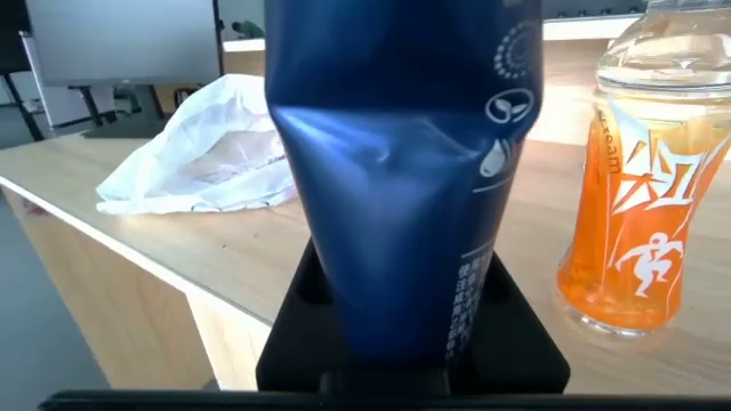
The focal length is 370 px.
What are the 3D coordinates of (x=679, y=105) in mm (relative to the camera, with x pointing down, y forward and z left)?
(-45, 169, -142)

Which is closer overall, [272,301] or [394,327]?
[394,327]

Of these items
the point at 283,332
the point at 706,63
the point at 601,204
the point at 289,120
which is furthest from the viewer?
the point at 601,204

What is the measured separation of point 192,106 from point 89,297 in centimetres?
77.1

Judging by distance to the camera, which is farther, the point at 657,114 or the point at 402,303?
the point at 657,114

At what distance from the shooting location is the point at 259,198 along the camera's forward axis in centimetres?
42.4

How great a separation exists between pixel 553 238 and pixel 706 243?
114 millimetres

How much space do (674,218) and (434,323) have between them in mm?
198

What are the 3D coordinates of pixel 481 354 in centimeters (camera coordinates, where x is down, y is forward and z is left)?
(2.7, 6.8, -2.1)

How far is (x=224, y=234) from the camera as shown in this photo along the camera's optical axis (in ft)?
1.254

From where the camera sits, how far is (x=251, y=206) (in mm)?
423

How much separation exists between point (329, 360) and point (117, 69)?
1.049 metres

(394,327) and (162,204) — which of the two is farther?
(162,204)

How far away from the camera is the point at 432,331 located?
62 millimetres

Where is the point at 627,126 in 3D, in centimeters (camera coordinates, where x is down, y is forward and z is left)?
(-3.9, 18.4, -12.9)

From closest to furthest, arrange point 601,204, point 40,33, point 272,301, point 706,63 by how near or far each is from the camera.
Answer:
point 706,63 < point 601,204 < point 272,301 < point 40,33

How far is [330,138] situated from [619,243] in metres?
0.217

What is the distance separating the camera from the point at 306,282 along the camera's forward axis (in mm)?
84

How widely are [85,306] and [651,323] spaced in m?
1.245

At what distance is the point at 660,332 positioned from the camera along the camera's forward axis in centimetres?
23.4

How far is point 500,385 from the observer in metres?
0.064

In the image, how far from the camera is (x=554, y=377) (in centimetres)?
6.4

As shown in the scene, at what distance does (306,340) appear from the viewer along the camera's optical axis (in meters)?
0.071
